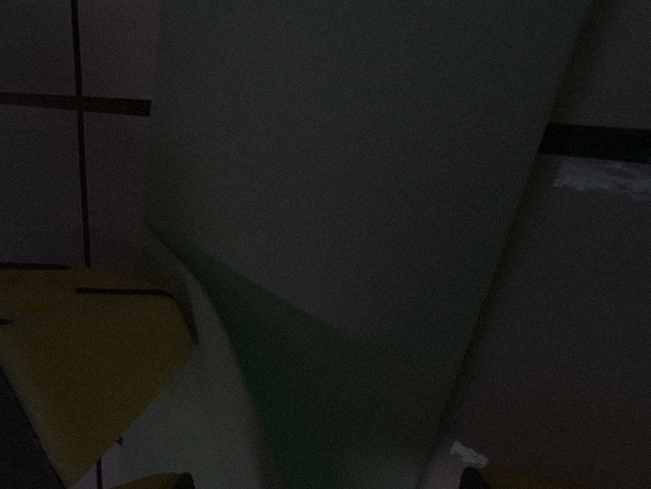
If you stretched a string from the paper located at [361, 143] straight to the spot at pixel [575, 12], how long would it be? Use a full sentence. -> The 3D distance between the paper located at [361, 143] and the spot at pixel [575, 12] comes to 0.038 m.
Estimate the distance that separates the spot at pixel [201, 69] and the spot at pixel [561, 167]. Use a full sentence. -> The distance from the spot at pixel [201, 69] to the spot at pixel [561, 167] is 0.081 m.
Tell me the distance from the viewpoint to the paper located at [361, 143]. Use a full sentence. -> The range from the camera to the paper located at [361, 143] is 0.100 m.
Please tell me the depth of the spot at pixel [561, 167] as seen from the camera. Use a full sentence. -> Seen from the camera, the spot at pixel [561, 167] lies at a depth of 0.078 m.
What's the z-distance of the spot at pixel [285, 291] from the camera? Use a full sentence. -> The spot at pixel [285, 291] has a depth from the camera of 0.118 m.
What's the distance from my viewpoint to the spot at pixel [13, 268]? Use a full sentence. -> The spot at pixel [13, 268] sits 0.149 m from the camera.
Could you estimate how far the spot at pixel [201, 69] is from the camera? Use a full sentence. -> Seen from the camera, the spot at pixel [201, 69] lies at a depth of 0.128 m.
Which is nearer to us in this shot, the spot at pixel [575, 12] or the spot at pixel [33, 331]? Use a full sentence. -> The spot at pixel [575, 12] and the spot at pixel [33, 331] differ in depth, and the closer of them is the spot at pixel [575, 12].
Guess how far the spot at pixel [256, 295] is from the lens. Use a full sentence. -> The image puts the spot at pixel [256, 295] at a depth of 0.124 m.
